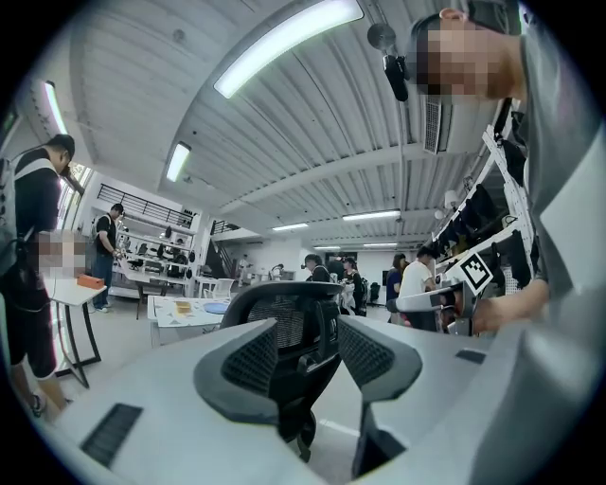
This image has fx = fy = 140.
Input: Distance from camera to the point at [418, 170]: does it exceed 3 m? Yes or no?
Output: No
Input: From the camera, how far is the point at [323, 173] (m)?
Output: Roughly 2.12 m
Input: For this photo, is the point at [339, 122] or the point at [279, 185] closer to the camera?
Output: The point at [339, 122]
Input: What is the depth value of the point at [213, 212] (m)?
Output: Roughly 3.91 m
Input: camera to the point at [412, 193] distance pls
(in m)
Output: Roughly 2.41 m
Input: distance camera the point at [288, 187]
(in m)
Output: Roughly 2.58 m
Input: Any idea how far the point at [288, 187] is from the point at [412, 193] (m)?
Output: Roughly 2.50 m
